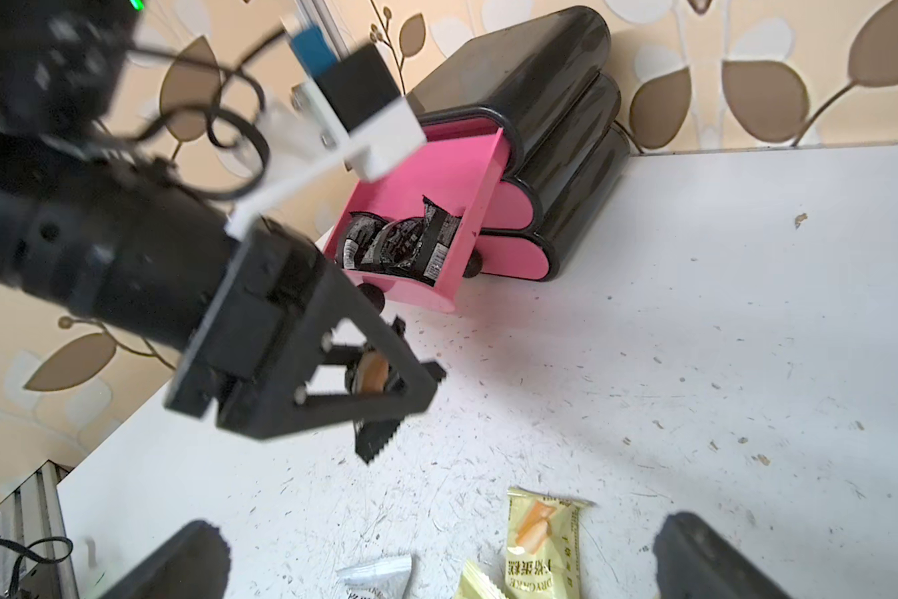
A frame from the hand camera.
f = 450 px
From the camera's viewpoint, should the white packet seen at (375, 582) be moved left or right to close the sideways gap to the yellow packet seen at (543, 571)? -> right
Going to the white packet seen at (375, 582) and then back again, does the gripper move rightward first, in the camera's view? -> no
